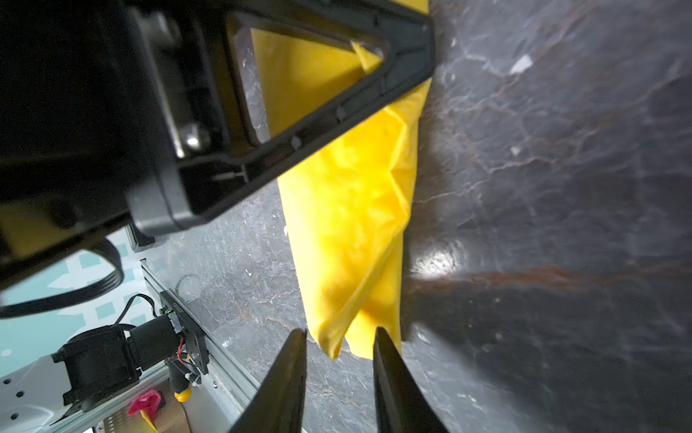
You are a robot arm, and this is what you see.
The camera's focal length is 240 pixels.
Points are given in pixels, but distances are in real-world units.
As the crow flies, the spot at x=542, y=96 to the spot at x=323, y=342 is 10 cm.
As the crow flies, the spot at x=383, y=282 to the spot at x=89, y=382 is 41 cm.
As the crow flies, the spot at x=595, y=78 to the spot at x=482, y=52 is 3 cm.
The spot at x=502, y=73 sits 7 cm from the camera.
Of the pair the spot at x=542, y=96 and the spot at x=323, y=342, the one farther out is the spot at x=323, y=342.
The spot at x=383, y=282 sits 10 cm from the camera.
From the camera's viewpoint, the closer of the spot at x=482, y=52 and the spot at x=89, y=382 is the spot at x=482, y=52.
